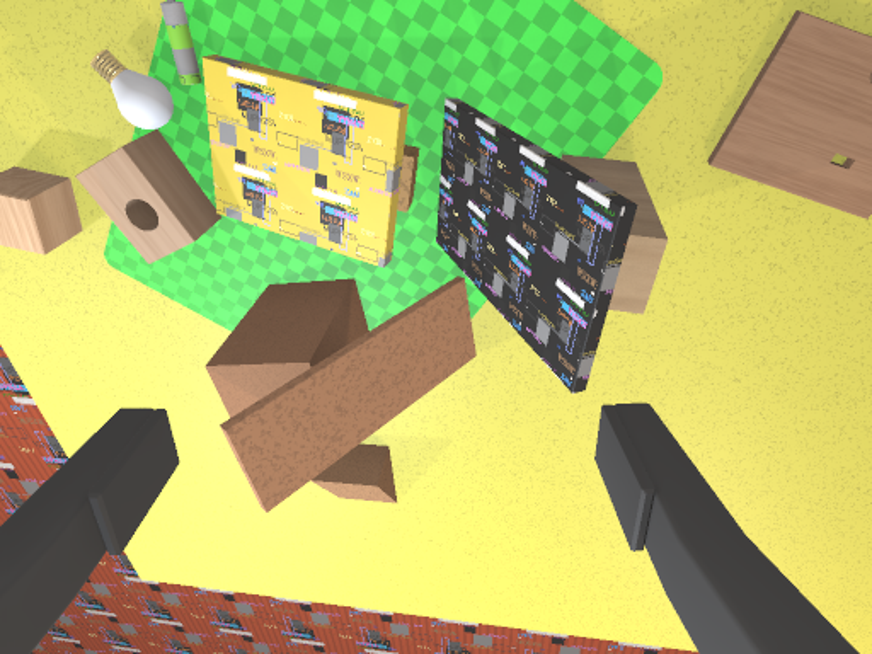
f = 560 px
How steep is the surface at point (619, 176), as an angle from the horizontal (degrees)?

90

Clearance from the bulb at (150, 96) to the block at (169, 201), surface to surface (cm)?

0.7

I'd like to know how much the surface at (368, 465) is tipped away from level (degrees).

90

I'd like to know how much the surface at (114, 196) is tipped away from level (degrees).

0

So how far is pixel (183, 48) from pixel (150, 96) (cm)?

3.9

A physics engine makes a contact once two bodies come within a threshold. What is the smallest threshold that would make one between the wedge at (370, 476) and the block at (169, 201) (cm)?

25.5

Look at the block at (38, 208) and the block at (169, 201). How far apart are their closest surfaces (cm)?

5.0

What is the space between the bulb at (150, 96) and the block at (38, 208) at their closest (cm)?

10.3

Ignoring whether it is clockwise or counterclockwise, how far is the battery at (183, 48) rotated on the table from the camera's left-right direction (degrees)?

89

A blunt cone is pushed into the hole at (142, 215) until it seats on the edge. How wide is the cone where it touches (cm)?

2.6

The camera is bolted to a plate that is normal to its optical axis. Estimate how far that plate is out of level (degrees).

36

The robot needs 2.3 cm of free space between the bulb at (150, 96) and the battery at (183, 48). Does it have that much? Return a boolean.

false

